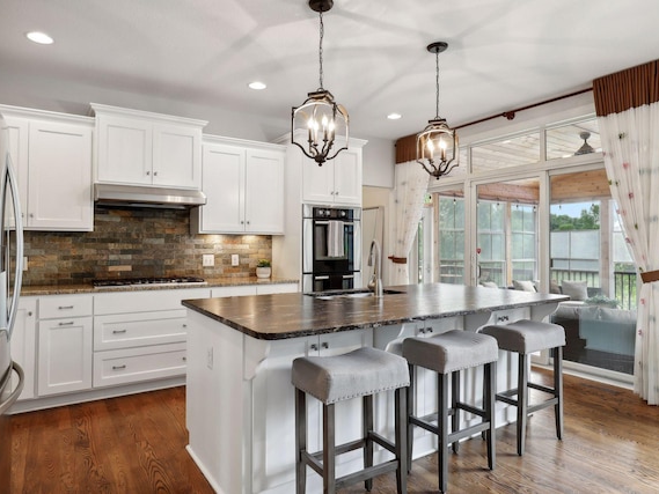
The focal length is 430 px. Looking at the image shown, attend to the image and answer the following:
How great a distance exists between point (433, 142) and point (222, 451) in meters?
2.40

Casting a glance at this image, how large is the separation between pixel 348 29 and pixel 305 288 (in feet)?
8.17

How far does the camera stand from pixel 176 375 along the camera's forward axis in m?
3.76

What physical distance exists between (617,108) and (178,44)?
358 centimetres

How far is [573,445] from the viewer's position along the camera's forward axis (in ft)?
8.78

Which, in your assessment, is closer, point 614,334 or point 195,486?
point 195,486

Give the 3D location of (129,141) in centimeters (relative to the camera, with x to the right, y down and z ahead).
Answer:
(-176, -92, 375)

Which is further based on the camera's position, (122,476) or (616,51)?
(616,51)

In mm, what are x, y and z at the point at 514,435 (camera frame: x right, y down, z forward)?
(1207, 1230, 2825)

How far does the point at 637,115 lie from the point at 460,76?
4.72 feet

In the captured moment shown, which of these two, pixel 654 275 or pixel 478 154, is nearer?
pixel 654 275

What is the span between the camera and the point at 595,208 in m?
4.03

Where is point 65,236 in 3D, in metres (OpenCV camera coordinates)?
(-2.38, -0.09, 3.84)

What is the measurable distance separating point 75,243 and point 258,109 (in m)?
2.27

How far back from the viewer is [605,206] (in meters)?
3.97

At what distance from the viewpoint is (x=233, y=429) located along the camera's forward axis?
2011 mm

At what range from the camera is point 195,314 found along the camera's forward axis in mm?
2452

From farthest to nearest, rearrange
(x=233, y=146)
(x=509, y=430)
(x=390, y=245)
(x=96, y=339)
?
(x=390, y=245), (x=233, y=146), (x=96, y=339), (x=509, y=430)

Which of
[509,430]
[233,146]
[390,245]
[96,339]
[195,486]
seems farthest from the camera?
[390,245]

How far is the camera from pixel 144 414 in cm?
318

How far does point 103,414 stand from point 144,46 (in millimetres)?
2763

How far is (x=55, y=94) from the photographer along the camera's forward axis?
12.5 feet

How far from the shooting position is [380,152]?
233 inches
